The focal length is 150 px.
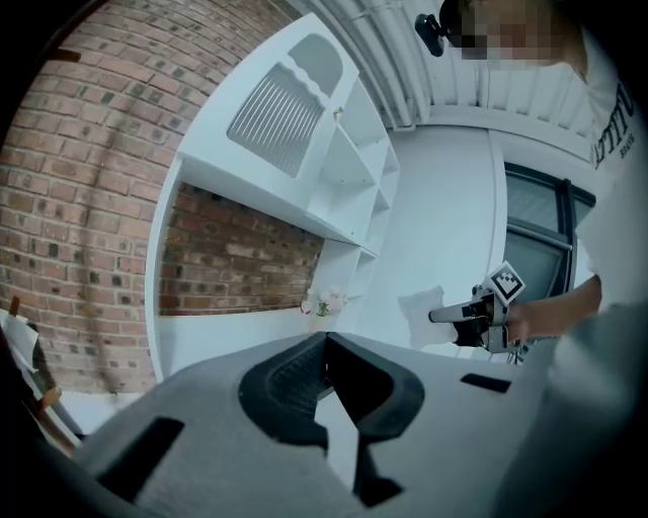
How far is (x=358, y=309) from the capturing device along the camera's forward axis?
0.955 m

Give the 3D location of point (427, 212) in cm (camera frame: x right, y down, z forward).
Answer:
(82.8, -36.1, 106.5)

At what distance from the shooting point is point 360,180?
2.331ft

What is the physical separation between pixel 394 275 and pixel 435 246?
0.391m

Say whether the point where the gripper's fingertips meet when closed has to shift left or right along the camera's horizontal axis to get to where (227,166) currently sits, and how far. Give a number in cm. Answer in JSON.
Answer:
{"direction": "left", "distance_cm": 17.4}

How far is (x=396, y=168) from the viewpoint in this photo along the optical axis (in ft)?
2.989

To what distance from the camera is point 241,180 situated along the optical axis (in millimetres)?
247

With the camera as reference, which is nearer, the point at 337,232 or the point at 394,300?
the point at 337,232

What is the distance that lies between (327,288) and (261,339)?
0.354m

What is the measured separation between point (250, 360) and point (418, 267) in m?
1.242

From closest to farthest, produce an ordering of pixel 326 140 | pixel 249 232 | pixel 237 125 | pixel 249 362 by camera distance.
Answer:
pixel 249 362 < pixel 237 125 < pixel 326 140 < pixel 249 232

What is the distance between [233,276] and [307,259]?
1.415 feet

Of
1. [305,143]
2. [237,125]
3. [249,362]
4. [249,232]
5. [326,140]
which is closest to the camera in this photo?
[249,362]

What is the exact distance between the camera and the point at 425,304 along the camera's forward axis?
265mm

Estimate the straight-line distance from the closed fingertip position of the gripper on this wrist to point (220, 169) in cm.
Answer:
29.3

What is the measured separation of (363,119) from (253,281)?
97.3cm

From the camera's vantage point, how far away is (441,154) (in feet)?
3.365

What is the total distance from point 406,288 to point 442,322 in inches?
37.45

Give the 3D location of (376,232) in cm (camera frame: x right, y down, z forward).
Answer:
(33.5, -16.7, 95.1)

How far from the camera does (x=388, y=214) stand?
3.070 ft

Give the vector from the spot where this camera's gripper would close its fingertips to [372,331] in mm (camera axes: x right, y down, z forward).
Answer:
(387, 554, 1055)

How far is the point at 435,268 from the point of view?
0.981 metres

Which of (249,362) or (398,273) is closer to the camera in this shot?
(249,362)

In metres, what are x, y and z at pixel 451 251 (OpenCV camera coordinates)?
(0.927, -0.048, 0.934)

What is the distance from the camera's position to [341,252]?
2.549 feet

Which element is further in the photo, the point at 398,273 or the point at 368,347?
the point at 398,273

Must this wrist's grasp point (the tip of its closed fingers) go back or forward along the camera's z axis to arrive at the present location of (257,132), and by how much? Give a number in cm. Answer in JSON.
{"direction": "forward", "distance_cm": 12.7}
